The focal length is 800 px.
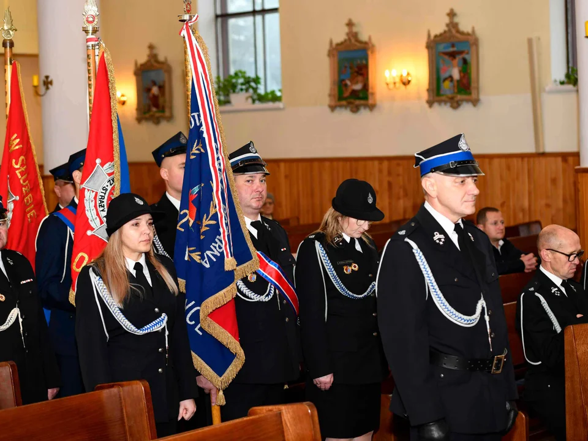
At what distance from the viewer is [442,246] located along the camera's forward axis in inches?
114

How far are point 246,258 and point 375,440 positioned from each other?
148 centimetres

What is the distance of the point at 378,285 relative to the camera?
114 inches

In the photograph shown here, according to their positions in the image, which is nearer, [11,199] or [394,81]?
[11,199]

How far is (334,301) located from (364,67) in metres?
7.90

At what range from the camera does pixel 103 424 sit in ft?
8.20

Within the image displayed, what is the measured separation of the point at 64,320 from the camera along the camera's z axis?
13.5 ft

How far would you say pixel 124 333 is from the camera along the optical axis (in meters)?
3.10

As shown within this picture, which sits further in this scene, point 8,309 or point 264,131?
point 264,131

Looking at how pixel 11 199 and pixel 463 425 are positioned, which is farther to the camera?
pixel 11 199

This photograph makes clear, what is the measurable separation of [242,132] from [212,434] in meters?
10.6

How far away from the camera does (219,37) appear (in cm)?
1315

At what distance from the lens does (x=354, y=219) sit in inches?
150

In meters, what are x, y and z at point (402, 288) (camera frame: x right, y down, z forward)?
(0.38, 0.24, 2.82)

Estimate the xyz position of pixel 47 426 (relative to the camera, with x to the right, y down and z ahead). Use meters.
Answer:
(-0.73, 0.61, 2.36)

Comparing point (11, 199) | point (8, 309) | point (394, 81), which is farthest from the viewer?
point (394, 81)

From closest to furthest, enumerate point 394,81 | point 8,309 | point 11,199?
point 8,309, point 11,199, point 394,81

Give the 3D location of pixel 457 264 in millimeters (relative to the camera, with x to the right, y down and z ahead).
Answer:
(591, 158, 2884)

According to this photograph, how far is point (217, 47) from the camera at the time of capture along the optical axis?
13.1 meters

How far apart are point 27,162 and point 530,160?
6.87m

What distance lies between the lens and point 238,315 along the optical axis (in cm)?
369

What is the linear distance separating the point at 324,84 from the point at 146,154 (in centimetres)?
361

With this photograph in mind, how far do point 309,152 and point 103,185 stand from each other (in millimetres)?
8039
